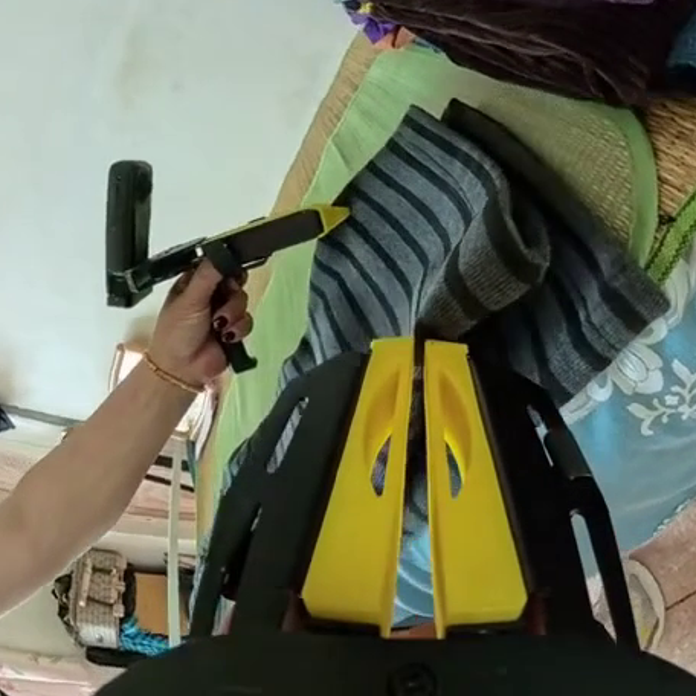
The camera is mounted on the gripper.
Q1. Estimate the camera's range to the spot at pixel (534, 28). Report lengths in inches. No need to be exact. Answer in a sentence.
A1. In this image, the depth of the spot at pixel (534, 28) is roughly 6 in.

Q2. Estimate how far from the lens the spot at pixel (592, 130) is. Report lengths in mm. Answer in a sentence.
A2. From the lens, the spot at pixel (592, 130) is about 208 mm away.

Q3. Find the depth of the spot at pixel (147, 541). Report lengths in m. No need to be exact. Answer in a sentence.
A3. The distance between the lens and the spot at pixel (147, 541) is 2.19 m.

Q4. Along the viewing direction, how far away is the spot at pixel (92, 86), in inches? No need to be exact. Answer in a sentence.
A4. The spot at pixel (92, 86) has a depth from the camera of 29 in.

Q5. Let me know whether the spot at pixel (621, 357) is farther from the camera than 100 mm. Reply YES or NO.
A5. YES.

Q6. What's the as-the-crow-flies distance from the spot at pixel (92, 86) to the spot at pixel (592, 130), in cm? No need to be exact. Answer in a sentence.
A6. The direct distance between the spot at pixel (92, 86) and the spot at pixel (592, 130) works out to 98 cm.

